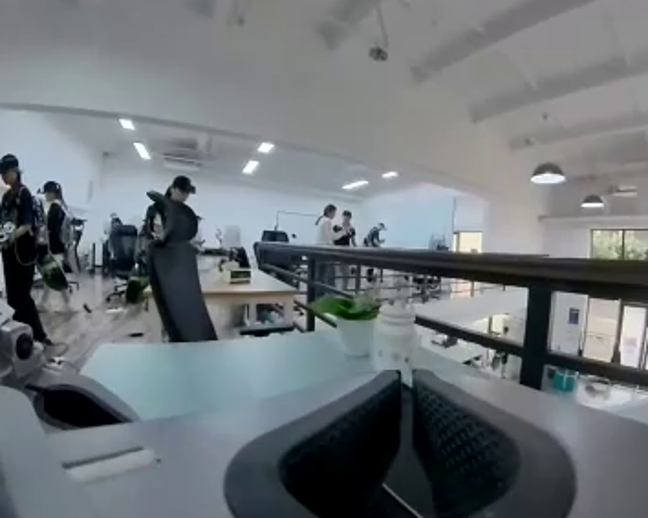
point (561, 312) depth from viewpoint = 5.79 m
point (595, 185) depth estimate = 4.22 m
measured depth of point (458, 222) = 5.09 m
line length point (458, 222) to point (328, 129) = 3.29 m
point (182, 249) depth value = 0.98 m
line length point (595, 185) to point (321, 118) = 6.22 m
